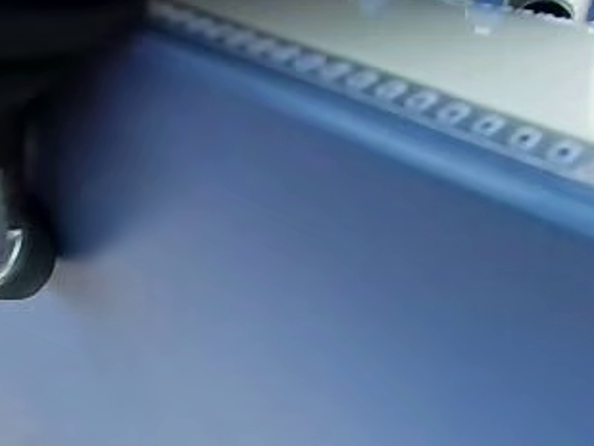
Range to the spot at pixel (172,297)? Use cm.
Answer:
9.6 cm, roughly.
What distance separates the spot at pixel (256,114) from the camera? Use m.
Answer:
Around 0.067 m.
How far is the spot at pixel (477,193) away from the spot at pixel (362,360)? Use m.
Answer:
Approximately 0.031 m.
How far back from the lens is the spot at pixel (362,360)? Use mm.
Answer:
It's roughly 80 mm from the lens.
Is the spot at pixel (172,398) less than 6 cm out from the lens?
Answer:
no
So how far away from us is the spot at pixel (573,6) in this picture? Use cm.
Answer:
Maybe 11.1 cm.
